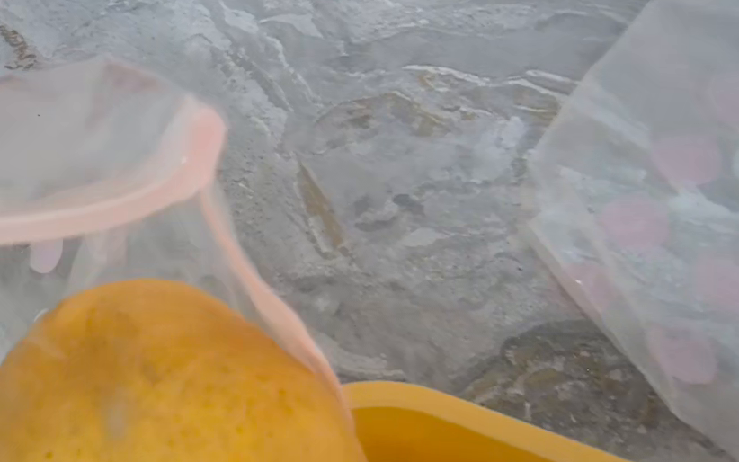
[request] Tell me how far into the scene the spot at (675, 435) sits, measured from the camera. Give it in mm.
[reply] 278 mm.
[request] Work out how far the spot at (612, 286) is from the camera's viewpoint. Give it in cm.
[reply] 30.2 cm.
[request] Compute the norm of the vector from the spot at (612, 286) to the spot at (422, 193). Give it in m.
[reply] 0.086 m.
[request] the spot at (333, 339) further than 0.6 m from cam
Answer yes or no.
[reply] No.
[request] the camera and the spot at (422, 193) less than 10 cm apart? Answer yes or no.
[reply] No.
